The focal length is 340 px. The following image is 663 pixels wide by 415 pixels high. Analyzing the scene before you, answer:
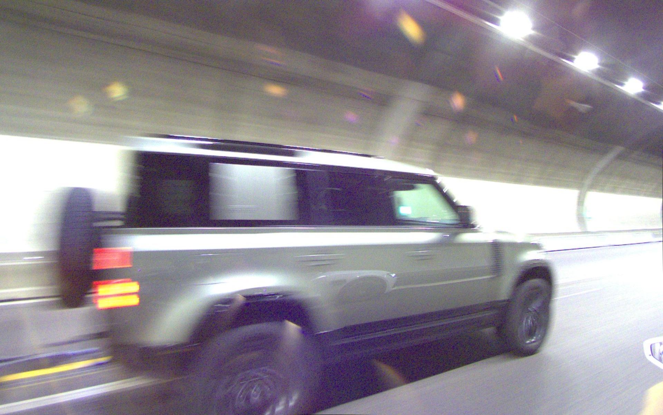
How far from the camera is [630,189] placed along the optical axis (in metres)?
30.6

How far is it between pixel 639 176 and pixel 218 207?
3927 centimetres

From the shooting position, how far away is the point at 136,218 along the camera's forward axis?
6.34ft

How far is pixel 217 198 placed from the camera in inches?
83.9

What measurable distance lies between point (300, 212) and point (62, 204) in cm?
154

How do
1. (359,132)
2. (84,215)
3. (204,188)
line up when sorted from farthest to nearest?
(359,132) → (204,188) → (84,215)

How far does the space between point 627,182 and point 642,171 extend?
4.88ft

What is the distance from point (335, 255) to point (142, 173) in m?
1.31

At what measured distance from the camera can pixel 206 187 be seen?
2206mm

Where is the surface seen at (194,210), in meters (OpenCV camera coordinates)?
(-0.83, 0.00, 2.03)

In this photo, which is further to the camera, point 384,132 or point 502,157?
point 502,157

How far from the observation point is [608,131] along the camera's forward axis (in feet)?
70.1

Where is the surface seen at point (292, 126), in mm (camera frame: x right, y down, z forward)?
(-1502, -2926, 12457)

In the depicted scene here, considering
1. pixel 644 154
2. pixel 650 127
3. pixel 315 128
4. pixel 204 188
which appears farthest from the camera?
pixel 644 154

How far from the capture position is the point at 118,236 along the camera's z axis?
1.80 meters

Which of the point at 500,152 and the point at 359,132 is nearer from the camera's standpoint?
the point at 359,132

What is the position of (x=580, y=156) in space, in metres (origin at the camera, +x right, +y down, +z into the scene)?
(16.63, -3.45, 22.92)

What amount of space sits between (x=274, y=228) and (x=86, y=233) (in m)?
0.99

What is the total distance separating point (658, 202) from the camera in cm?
3600

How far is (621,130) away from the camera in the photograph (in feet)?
71.4

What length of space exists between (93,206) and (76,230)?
0.19 meters

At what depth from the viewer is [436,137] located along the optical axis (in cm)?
1587

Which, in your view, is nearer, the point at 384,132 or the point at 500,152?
the point at 384,132
